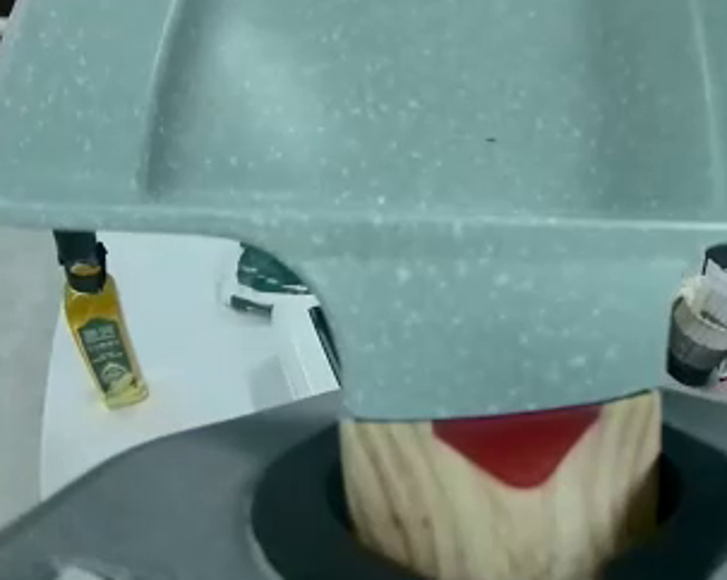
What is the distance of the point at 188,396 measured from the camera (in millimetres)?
428

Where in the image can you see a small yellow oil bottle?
[101, 329]

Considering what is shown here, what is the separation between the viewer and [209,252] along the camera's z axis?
601 mm

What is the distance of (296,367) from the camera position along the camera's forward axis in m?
0.403

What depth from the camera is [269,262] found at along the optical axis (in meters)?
0.517

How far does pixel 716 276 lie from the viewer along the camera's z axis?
1.640 meters

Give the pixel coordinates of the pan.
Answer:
[413,13]
